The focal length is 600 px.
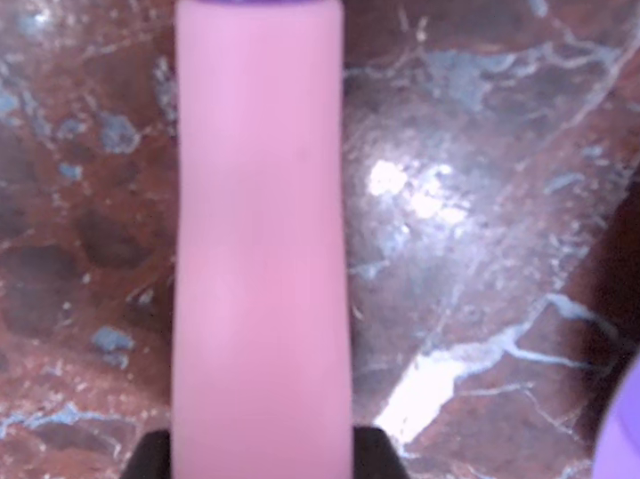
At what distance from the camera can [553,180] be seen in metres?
0.086

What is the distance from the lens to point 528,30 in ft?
0.236

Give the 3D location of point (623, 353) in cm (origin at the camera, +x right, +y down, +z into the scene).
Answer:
(5.0, 1.6, 11.0)

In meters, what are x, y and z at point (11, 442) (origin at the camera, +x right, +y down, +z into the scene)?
(-0.057, 0.034, 0.113)

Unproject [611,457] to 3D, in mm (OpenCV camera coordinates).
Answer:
(46, 31, 109)

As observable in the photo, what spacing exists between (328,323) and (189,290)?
1.6 cm

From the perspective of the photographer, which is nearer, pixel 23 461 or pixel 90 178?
pixel 90 178

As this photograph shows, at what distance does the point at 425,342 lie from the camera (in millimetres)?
105

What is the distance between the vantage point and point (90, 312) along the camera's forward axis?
0.310 ft

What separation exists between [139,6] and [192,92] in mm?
14

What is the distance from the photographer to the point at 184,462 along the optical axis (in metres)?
0.077

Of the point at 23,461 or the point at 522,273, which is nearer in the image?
the point at 522,273

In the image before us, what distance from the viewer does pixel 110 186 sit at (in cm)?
8.0

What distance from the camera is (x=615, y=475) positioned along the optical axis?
11.5 cm

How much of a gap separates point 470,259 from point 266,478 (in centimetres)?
4.1

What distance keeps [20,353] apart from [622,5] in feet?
0.327

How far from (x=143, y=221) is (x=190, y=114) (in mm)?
27

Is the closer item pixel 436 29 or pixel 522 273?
pixel 436 29

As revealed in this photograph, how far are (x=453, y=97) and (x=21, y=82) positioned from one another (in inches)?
2.15

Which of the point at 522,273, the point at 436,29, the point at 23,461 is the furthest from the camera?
the point at 23,461

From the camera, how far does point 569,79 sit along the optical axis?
77 millimetres

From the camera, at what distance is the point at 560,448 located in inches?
4.96

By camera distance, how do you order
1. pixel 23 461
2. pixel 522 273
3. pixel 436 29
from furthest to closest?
1. pixel 23 461
2. pixel 522 273
3. pixel 436 29
